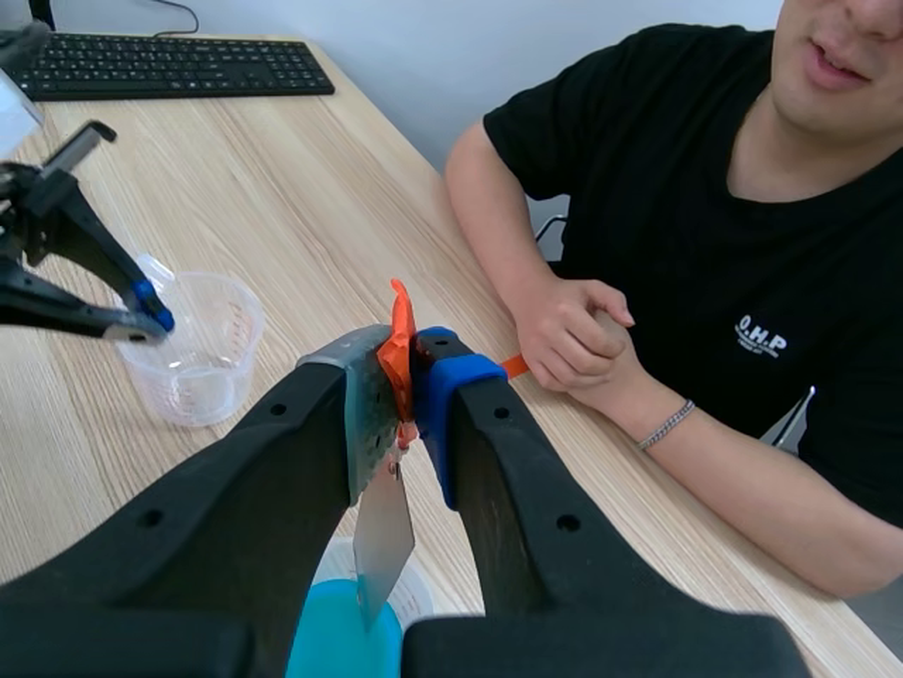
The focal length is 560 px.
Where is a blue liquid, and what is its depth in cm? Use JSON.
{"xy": [333, 646], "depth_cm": 33.7}
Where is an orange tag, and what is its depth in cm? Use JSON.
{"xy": [392, 353], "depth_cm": 11.8}
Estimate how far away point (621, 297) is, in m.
0.51
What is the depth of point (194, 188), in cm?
57.6
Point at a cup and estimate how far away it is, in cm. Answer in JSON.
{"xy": [192, 380], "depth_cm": 35.1}
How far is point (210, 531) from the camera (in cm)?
6.5
